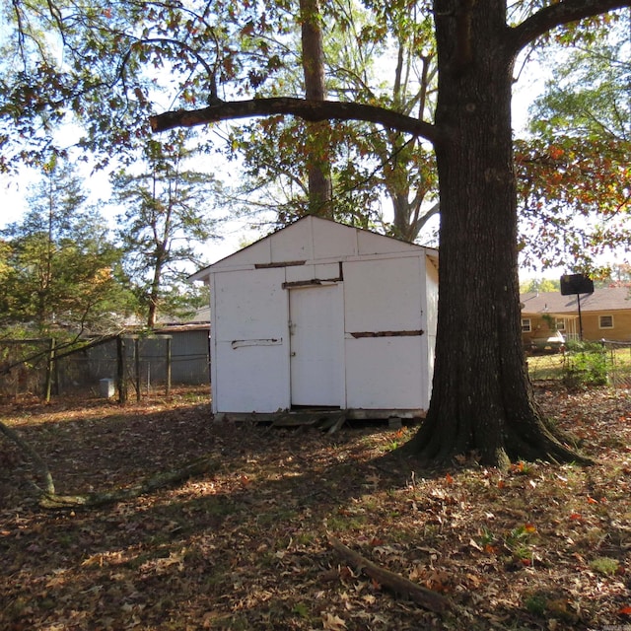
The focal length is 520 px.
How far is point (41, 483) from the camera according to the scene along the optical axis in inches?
239

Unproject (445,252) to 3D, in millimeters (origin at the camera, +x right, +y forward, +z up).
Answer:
(1568, 6336, 757)

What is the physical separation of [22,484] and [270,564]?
376cm

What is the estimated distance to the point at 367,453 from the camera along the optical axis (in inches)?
271

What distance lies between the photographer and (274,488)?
5.56 m

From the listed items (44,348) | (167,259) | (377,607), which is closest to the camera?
(377,607)

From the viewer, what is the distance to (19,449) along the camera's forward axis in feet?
24.8

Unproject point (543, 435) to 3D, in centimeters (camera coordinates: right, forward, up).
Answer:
(259, 595, -136)

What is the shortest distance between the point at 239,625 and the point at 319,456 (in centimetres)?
381

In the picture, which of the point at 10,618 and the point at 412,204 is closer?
the point at 10,618

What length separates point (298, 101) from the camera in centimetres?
641

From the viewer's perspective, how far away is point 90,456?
7.44m

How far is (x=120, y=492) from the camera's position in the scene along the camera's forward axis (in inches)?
209

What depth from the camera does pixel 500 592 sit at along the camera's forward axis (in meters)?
3.27

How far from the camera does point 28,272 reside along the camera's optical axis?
16766 millimetres

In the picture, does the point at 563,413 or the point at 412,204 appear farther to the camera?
the point at 412,204

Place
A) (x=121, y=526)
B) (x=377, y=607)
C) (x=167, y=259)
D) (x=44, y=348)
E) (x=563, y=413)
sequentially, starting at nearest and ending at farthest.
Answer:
1. (x=377, y=607)
2. (x=121, y=526)
3. (x=563, y=413)
4. (x=44, y=348)
5. (x=167, y=259)

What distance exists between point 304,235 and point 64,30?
18.2 feet

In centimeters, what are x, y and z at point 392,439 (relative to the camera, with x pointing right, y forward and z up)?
(113, 766, -181)

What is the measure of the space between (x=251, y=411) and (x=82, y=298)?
10.2 m

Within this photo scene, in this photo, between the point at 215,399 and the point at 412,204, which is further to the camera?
the point at 412,204

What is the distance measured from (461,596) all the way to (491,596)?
18cm

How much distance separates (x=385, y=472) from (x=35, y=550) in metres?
3.41
